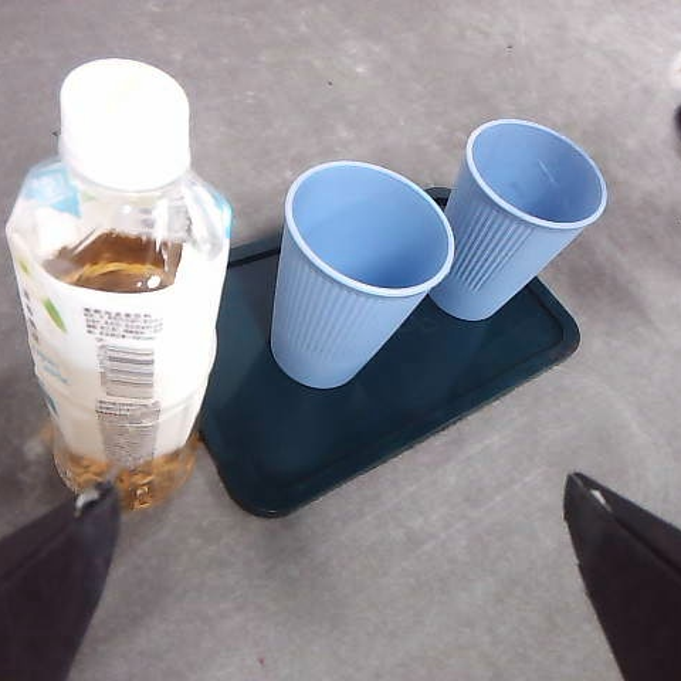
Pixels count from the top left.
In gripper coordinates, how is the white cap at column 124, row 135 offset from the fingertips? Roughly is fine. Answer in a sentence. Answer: The fingertips need to go 0.05 m to the left, 0.06 m up and 0.06 m forward.
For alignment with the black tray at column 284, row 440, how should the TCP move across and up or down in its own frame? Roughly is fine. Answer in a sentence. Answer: In gripper coordinates, pointing the fingers straight at the black tray at column 284, row 440 calls for a shift of 0.03 m to the left and 0.10 m down.
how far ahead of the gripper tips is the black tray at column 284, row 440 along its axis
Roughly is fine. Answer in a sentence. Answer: That'd be 0.20 m.
